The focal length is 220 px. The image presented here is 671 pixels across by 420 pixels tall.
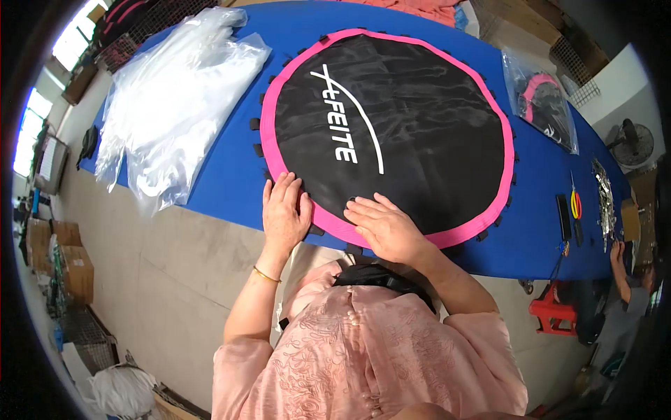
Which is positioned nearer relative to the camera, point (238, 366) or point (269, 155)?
point (238, 366)

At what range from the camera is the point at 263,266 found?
38.8 cm

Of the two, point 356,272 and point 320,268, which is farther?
point 320,268

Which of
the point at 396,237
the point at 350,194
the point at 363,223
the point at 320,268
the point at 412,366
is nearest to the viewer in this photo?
the point at 412,366

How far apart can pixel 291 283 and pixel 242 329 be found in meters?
0.230

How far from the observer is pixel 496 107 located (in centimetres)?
50.8

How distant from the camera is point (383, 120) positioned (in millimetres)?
487

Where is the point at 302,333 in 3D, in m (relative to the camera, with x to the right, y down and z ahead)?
(-0.051, 0.154, 0.230)

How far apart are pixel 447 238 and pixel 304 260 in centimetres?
35.9

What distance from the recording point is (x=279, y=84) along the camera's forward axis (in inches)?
19.67

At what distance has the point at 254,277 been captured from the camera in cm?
38.0

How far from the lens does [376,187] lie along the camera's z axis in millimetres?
460

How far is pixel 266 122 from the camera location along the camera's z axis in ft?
1.573

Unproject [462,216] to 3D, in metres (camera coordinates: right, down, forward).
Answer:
(0.276, 0.020, 0.447)

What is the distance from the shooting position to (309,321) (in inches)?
9.82

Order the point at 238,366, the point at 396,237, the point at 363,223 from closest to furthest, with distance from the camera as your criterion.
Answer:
the point at 238,366 < the point at 396,237 < the point at 363,223

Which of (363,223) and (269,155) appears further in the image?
(269,155)

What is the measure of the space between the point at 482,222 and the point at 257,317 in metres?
0.538

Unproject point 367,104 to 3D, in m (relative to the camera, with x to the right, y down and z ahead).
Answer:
(0.062, -0.262, 0.500)

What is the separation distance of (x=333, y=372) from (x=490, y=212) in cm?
49.5

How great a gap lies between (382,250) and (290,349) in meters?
0.231

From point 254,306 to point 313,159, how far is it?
33.4cm

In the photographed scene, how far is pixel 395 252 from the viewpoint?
1.197 ft
